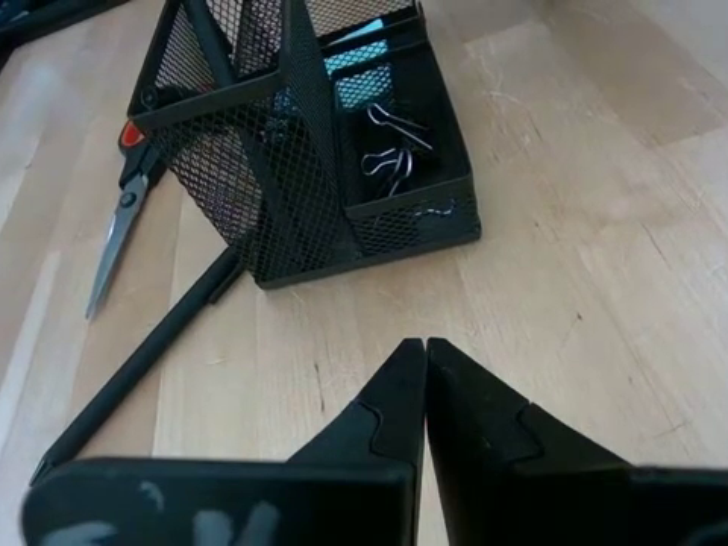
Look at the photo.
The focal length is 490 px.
1. Is pixel (566, 119) less than 20 centimetres away from where the picture was taken?
A. Yes
B. No
B. No
2. Is pixel (470, 269) nearer the camera than the organizer at (308, 144), or is it the reverse?
A. the organizer at (308, 144)
B. pixel (470, 269)
A. the organizer at (308, 144)
3. Which is farther away in this picture, pixel (3, 193) or pixel (210, 238)?
A. pixel (3, 193)
B. pixel (210, 238)
A. pixel (3, 193)
